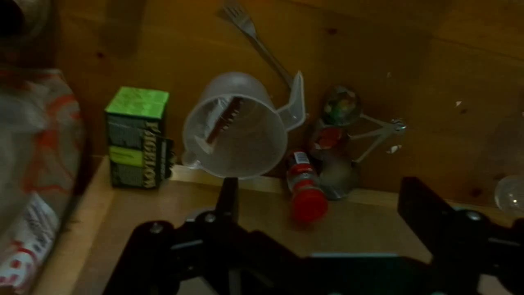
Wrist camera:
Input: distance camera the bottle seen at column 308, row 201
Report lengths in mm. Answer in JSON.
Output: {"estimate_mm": 446}
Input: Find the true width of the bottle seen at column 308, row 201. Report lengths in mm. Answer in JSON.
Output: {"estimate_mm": 49}
